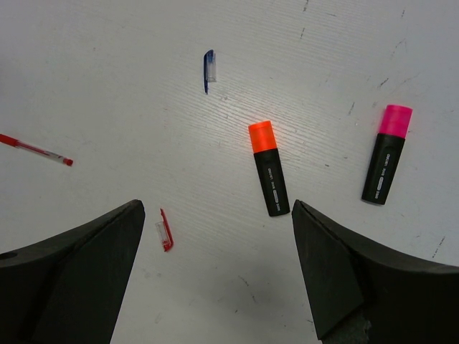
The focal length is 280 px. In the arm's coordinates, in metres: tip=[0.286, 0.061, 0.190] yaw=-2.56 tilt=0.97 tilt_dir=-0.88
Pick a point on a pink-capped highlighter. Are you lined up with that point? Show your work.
Pink-capped highlighter: pixel (397, 116)
Spot straight below the gripper: (247, 202)
Offset right in the picture ~ 0.159 m
Offset up in the picture ~ 0.092 m
Picture right, in the arm's axes = (cos(yaw), sin(yaw)) = (cos(-2.56), sin(-2.56)) = (-0.836, -0.549)
Picture up, in the arm's axes = (-sin(yaw), cos(yaw)) = (0.549, -0.836)
Move = offset right * picture right + offset up * picture up = 0.159 * (-0.836, -0.549) + 0.092 * (0.549, -0.836) = (-0.082, -0.164) m
Target = tip + move = (0.286, 0.061) + (-0.082, -0.164) = (0.204, -0.103) m
Length of the move = sqrt((-0.082)**2 + (-0.164)**2) = 0.183 m
Lined up (within 0.02 m)? 0.183 >= 0.02, so no
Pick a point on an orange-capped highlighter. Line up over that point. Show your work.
Orange-capped highlighter: pixel (263, 145)
Spot straight below the gripper: (247, 202)
Offset right in the picture ~ 0.019 m
Offset up in the picture ~ 0.063 m
Picture right, in the arm's axes = (cos(yaw), sin(yaw)) = (cos(-2.56), sin(-2.56)) = (-0.836, -0.549)
Picture up, in the arm's axes = (-sin(yaw), cos(yaw)) = (0.549, -0.836)
Move = offset right * picture right + offset up * picture up = 0.019 * (-0.836, -0.549) + 0.063 * (0.549, -0.836) = (0.019, -0.063) m
Target = tip + move = (0.286, 0.061) + (0.019, -0.063) = (0.305, -0.002) m
Length of the move = sqrt(0.019**2 + (-0.063)**2) = 0.066 m
Lined up before the move (within 0.02 m)? 0.066 >= 0.02, so no
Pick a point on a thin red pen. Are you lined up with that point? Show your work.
Thin red pen: pixel (7, 140)
Spot straight below the gripper: (247, 202)
Offset right in the picture ~ -0.325 m
Offset up in the picture ~ 0.079 m
Picture right, in the arm's axes = (cos(yaw), sin(yaw)) = (cos(-2.56), sin(-2.56)) = (-0.836, -0.549)
Picture up, in the arm's axes = (-sin(yaw), cos(yaw)) = (0.549, -0.836)
Move = offset right * picture right + offset up * picture up = -0.325 * (-0.836, -0.549) + 0.079 * (0.549, -0.836) = (0.315, 0.112) m
Target = tip + move = (0.286, 0.061) + (0.315, 0.112) = (0.601, 0.173) m
Length of the move = sqrt(0.315**2 + 0.112**2) = 0.334 m
Lined up (within 0.02 m)? 0.334 >= 0.02, so no
